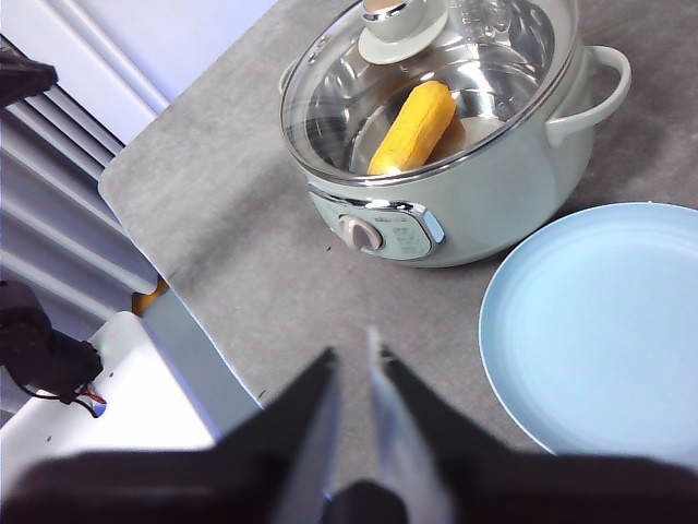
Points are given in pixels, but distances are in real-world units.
distance pixel (552,310) to pixel (482,192)	4.3 inches
distance from camera to pixel (659,407)	12.3 inches
camera-to-pixel (133,265) distance	63.3 inches
pixel (552,310) depth value	14.8 inches
farther target (pixel (482,192), pixel (468,76))	pixel (468,76)
pixel (15,72) range from camera	12.6 inches
pixel (416,213) camera distance	13.6 inches
